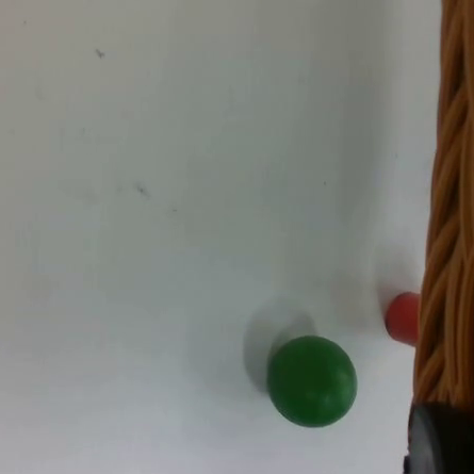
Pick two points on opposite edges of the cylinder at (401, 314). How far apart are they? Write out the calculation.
Real span ≈ 2.6 cm
Endpoints: (400, 340), (402, 293)
Apparent span = sqrt((402 - 400)^2 + (340 - 293)^2) = 47 px
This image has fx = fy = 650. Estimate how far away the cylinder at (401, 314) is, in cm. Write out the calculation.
Depth = focal length * real span / apparent span = 650 * 2.6 / 47 = 36.0 cm
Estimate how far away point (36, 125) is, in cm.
26.9
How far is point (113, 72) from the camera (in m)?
0.280
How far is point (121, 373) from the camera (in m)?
0.297
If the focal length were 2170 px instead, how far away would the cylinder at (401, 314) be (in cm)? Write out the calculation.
Depth = focal length * real span / apparent span = 2170 * 2.6 / 47 = 120.0 cm
